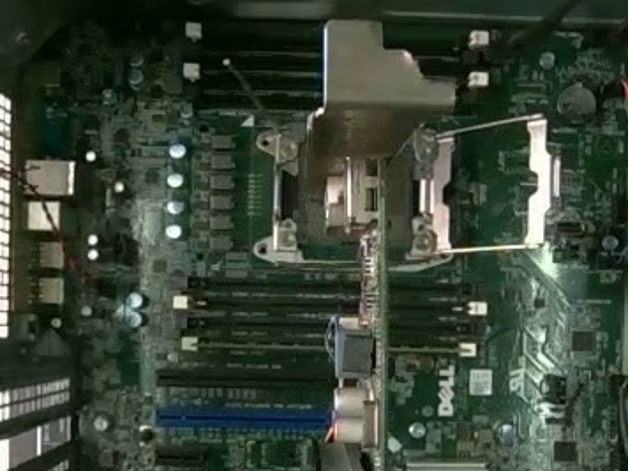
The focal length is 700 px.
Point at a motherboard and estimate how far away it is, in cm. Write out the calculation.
Location: (265, 300)
Edges: (42, 311), (620, 314)
Apparent size = √((620 - 42)² + (314 - 311)²) = 578 px
True size ≈ 29.8 cm
Distance from the camera = focal length · true size / apparent size = 700 · 29.8 / 578 = 36.1 cm
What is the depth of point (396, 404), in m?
0.362
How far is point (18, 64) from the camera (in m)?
0.316
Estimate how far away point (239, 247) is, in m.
0.360
